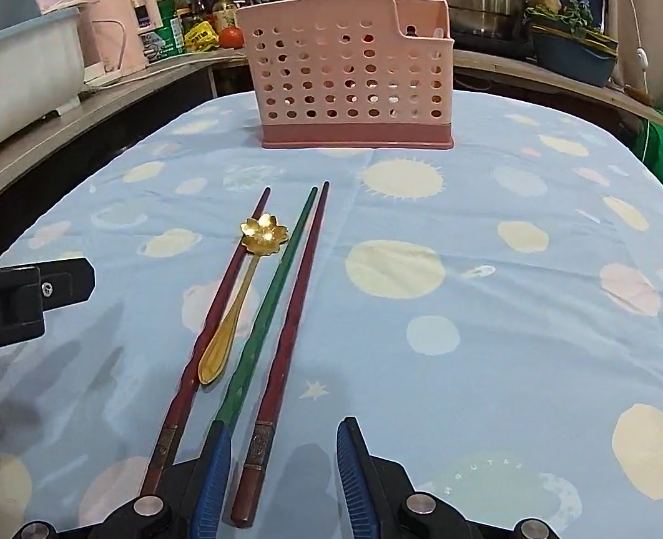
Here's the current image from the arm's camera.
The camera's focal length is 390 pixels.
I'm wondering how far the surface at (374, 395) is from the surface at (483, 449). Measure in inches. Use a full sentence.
The straight-line distance between the surface at (483, 449) and the surface at (374, 395) is 1.9 in.
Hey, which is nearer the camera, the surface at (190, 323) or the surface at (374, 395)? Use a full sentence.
Measured from the camera, the closer of the surface at (190, 323) and the surface at (374, 395) is the surface at (374, 395).
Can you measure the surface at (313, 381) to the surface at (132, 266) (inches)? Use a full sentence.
From the surface at (313, 381) to the surface at (132, 266) it is 6.0 in.
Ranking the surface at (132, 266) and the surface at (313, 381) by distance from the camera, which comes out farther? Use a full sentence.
From the camera's viewpoint, the farther of the surface at (132, 266) and the surface at (313, 381) is the surface at (132, 266).
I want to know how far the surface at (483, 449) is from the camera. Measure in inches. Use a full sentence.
From the lens, the surface at (483, 449) is about 4.9 in away.
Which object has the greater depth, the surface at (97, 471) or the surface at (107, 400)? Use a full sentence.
Measured from the camera, the farther of the surface at (97, 471) and the surface at (107, 400) is the surface at (107, 400).
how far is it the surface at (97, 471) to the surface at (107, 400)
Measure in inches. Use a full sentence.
The direct distance between the surface at (97, 471) and the surface at (107, 400) works out to 1.5 in.
